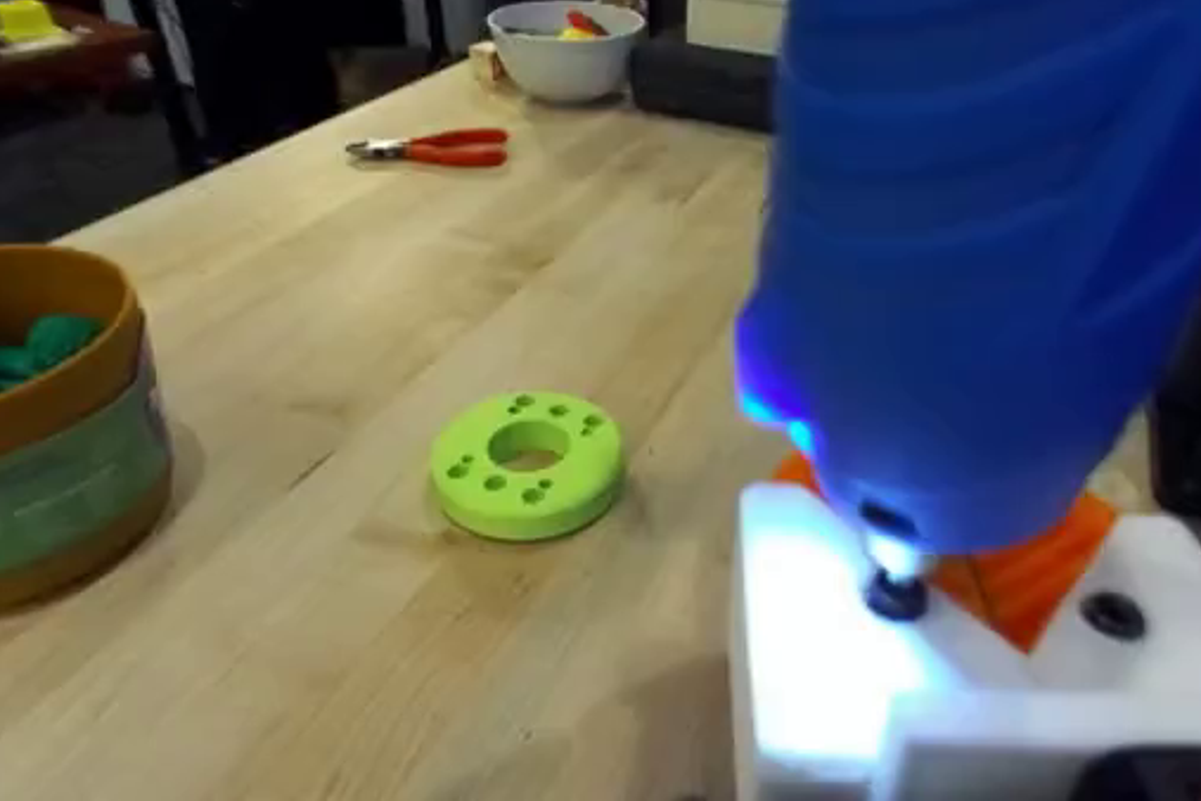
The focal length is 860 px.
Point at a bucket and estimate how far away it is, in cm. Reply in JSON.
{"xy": [43, 460], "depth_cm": 31.3}
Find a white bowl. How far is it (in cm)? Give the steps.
Pixel: (562, 46)
Edge pixels: (498, 52), (628, 52)
Size in the image = 628 - 498 = 130 px
Real size ≈ 12.3 cm
Distance = focal length * real size / size in the image = 860 * 12.3 / 130 = 81.4 cm
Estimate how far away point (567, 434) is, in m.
0.411
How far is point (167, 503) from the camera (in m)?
0.389
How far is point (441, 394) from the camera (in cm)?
46.5
